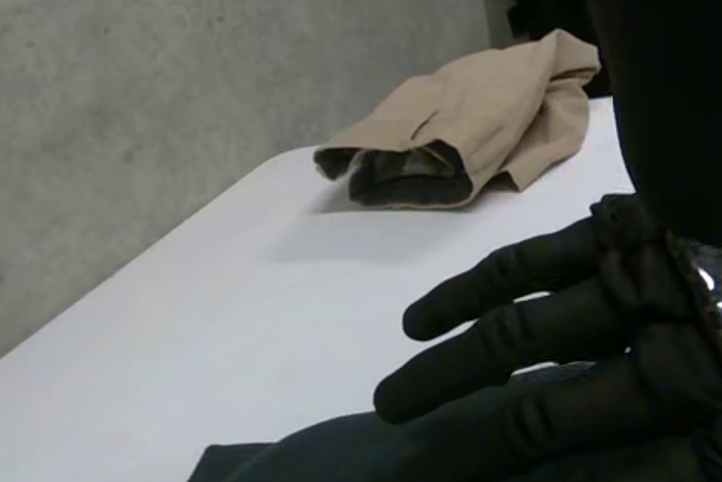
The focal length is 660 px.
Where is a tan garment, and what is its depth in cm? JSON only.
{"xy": [494, 113], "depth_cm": 55.2}
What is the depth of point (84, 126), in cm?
73.2
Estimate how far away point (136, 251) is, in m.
0.767
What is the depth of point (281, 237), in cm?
64.9
